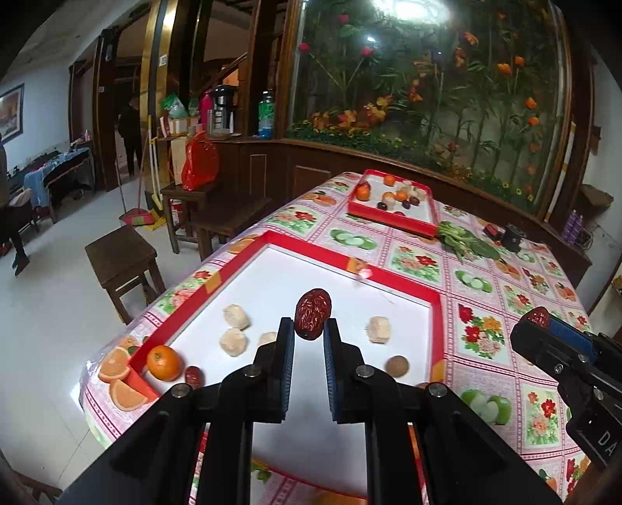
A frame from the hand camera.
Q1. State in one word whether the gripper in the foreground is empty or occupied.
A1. Occupied

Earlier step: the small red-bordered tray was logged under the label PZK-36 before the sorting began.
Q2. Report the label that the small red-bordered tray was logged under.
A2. The small red-bordered tray was logged under the label PZK-36.

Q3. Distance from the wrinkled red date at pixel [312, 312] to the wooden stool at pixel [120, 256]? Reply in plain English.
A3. The direct distance between the wooden stool at pixel [120, 256] and the wrinkled red date at pixel [312, 312] works out to 0.794 metres.

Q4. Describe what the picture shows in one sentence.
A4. A black two-fingered gripper holds a wrinkled reddish-brown date above a red-bordered white board on a table with a fruit-and-flower patterned cloth, with wooden stools and a large floral panel in the background.

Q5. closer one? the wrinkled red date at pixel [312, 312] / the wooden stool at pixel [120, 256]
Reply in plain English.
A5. Between the wrinkled red date at pixel [312, 312] and the wooden stool at pixel [120, 256], the one closer to the camera is the wrinkled red date.

